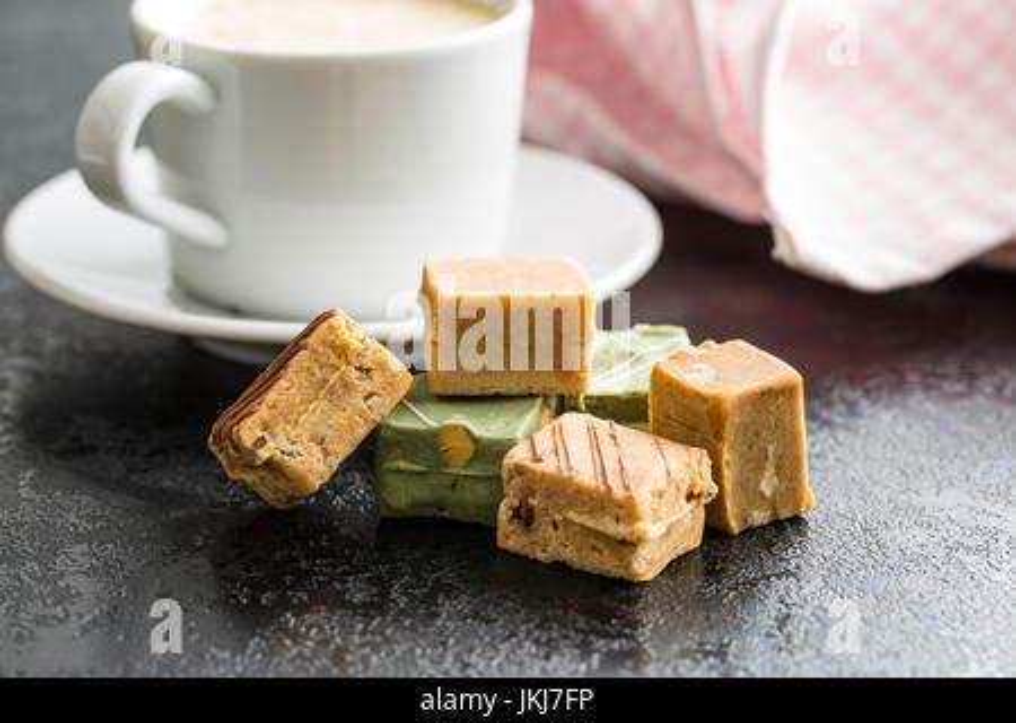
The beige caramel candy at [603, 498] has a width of 23 millimetres.
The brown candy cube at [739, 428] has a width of 20 millimetres.
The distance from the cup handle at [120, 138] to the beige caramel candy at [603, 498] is 109 millimetres.
